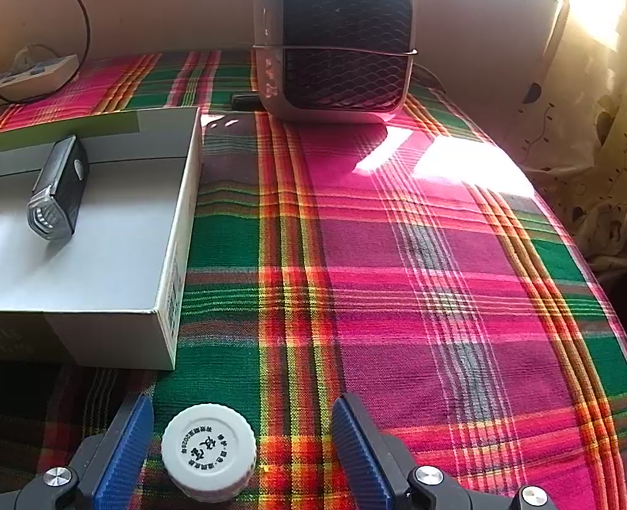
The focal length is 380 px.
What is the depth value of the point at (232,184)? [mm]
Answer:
Roughly 209 millimetres.
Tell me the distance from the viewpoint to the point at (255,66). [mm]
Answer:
The depth is 391 millimetres.
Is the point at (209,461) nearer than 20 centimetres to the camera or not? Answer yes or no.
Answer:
yes
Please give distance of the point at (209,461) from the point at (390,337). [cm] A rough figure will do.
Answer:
About 9 centimetres.
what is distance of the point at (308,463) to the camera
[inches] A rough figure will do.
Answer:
Depth: 4 inches.
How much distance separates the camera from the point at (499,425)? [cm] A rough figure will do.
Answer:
Close to 13 centimetres.
